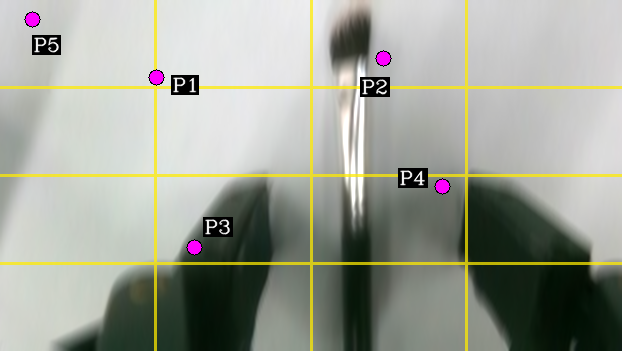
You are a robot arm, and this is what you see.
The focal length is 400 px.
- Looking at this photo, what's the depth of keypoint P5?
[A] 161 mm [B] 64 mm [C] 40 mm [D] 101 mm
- [D]
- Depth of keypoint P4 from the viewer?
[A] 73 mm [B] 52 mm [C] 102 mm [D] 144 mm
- [C]
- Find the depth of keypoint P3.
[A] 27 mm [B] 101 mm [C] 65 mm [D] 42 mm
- [C]
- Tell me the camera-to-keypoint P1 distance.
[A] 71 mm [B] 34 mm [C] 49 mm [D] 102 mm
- [D]
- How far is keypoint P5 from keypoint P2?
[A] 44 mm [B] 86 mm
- [B]
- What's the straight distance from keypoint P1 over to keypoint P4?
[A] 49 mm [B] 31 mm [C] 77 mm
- [C]
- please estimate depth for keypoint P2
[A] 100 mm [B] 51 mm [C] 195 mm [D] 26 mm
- [A]
